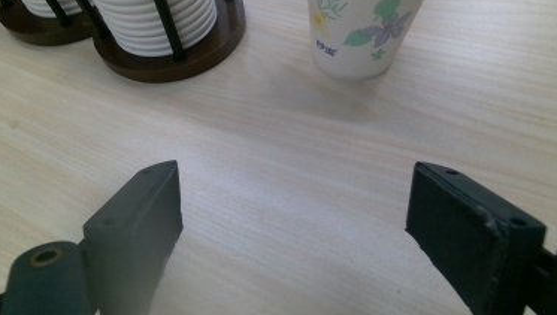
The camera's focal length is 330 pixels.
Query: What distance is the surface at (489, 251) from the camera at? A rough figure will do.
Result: 70 millimetres.
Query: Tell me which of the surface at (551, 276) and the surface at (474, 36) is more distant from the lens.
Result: The surface at (474, 36).
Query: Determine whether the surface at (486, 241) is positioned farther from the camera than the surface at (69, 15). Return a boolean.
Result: False
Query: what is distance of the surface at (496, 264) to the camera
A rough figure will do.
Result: 68 millimetres.
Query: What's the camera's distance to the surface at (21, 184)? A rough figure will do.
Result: 175 millimetres.
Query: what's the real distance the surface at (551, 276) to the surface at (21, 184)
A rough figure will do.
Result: 225 millimetres.
